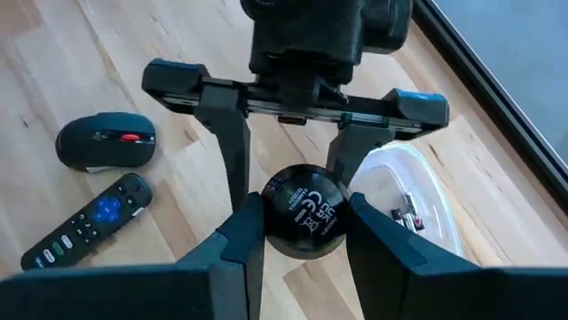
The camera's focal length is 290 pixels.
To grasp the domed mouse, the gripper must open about 5.3cm.
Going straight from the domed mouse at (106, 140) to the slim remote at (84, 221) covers 7.9cm.
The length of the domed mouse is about 9.5cm.
